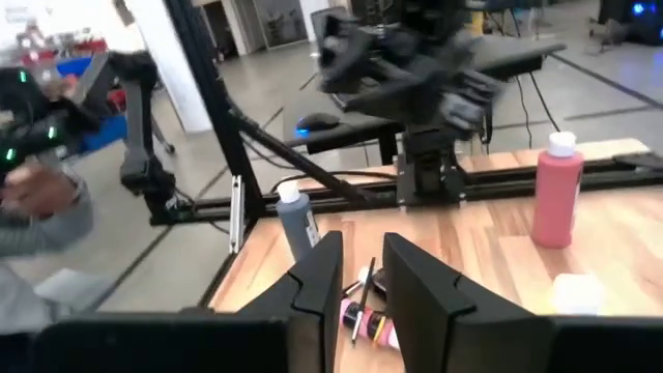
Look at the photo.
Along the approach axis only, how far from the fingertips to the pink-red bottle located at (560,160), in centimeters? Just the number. 31.3
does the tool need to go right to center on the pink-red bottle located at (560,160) Yes
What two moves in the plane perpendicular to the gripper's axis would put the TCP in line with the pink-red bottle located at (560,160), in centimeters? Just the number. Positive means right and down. (28.0, 6.0)
